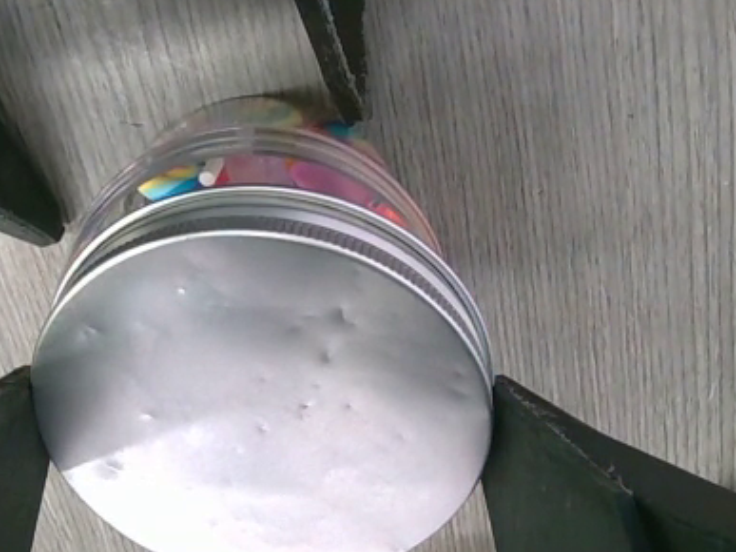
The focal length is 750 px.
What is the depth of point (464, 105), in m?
0.19
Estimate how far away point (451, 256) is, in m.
0.21
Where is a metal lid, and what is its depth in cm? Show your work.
Pixel: (263, 364)
Edges: (35, 384), (489, 384)
Span in pixels = 489 - 35 = 454 px
Physical span ≈ 7.8 cm
Depth = focal length · physical span / span in pixels = 750 · 7.8 / 454 = 12.9 cm
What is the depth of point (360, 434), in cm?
12.9
